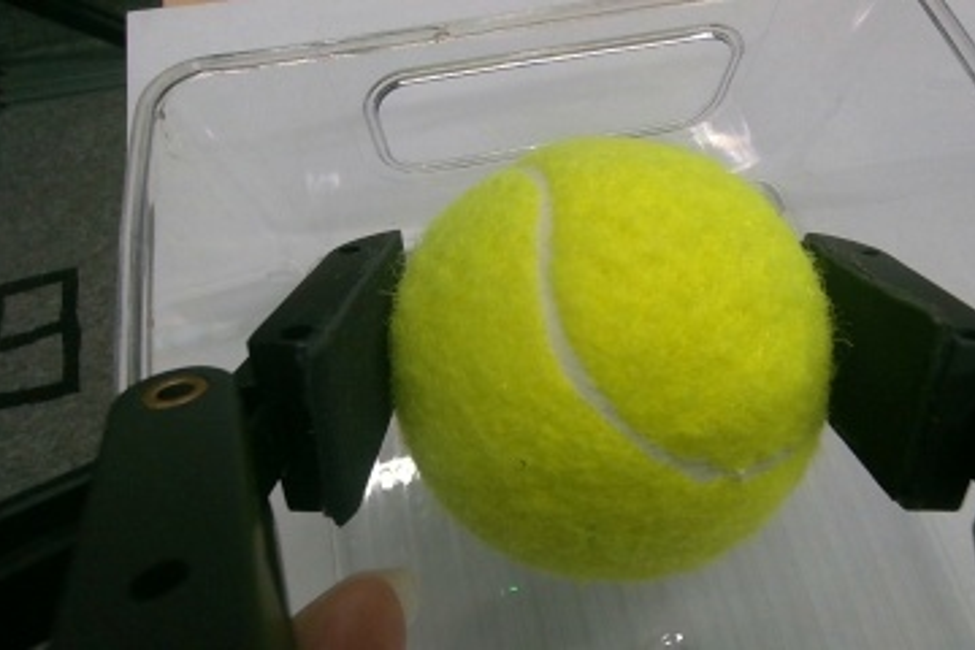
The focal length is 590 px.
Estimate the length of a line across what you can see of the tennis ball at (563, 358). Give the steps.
Real span: about 6.6 cm
Endpoints: (394, 358), (830, 358)
Span in the image = 830 - 394 = 436 px
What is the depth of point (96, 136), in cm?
99.0
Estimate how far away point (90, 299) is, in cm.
87.6
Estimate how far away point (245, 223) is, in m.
0.178
